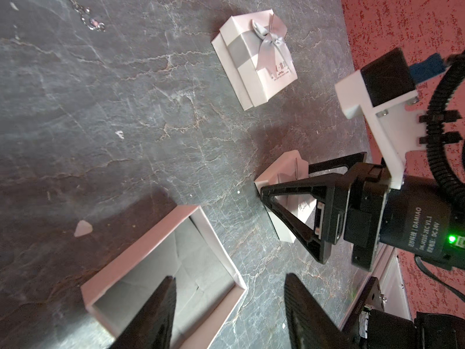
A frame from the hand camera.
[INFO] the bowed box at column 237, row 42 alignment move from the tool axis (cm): 0.6 right, then 10.7 up
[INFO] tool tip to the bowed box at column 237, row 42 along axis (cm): 15.0
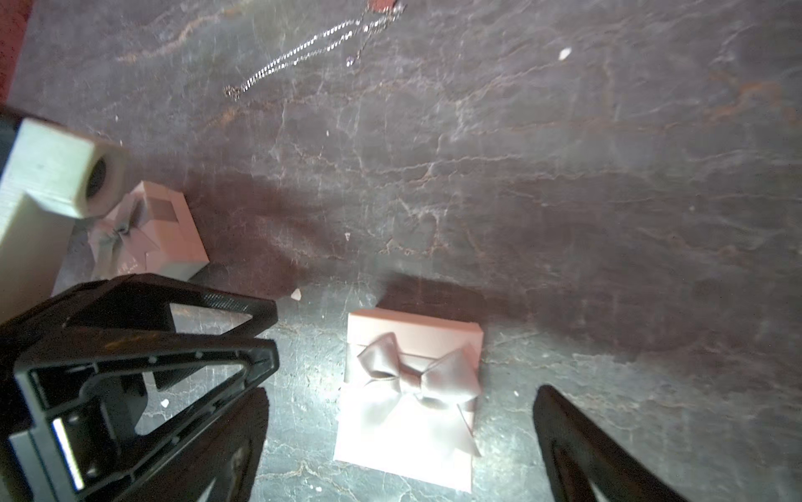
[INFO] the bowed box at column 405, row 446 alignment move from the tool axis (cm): 0.4 right, then 6.4 down
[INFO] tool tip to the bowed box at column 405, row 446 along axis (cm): 2.5
